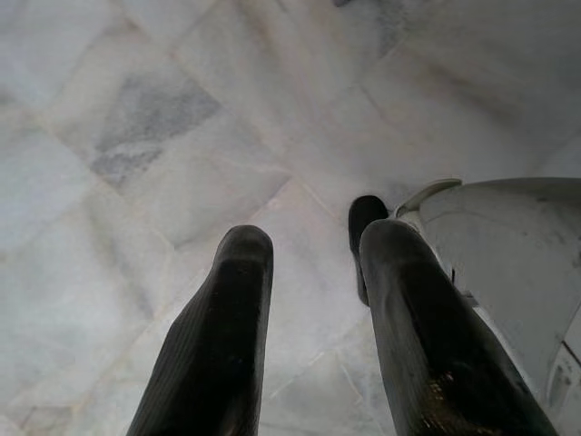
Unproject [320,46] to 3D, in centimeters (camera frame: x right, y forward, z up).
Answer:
(4.5, 62.5, 28.3)

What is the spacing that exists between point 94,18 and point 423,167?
0.630m

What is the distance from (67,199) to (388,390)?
2.389 feet

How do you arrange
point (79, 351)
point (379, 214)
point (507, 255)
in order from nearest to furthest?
1. point (507, 255)
2. point (379, 214)
3. point (79, 351)

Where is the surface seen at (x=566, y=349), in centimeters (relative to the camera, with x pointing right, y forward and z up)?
(9.8, 13.1, -4.9)

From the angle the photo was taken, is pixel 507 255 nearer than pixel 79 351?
Yes

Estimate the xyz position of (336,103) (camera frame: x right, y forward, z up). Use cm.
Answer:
(7.3, 62.5, 18.7)

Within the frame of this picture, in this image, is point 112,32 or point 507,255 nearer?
point 507,255

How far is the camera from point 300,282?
64.2 centimetres

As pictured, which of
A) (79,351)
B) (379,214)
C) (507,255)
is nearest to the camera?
(507,255)

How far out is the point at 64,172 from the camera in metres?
0.662

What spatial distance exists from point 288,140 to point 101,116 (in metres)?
0.336

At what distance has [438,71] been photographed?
0.613 m

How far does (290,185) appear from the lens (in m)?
0.635

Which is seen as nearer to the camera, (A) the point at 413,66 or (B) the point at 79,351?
(A) the point at 413,66

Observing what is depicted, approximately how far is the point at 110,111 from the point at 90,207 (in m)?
0.175

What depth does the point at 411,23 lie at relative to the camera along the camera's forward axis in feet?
2.014

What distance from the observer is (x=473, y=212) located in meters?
0.199

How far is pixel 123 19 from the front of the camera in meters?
0.649

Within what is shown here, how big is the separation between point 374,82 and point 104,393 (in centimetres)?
73.6

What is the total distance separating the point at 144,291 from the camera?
0.662 m

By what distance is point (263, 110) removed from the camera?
0.634 m

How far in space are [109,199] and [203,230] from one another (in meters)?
0.180
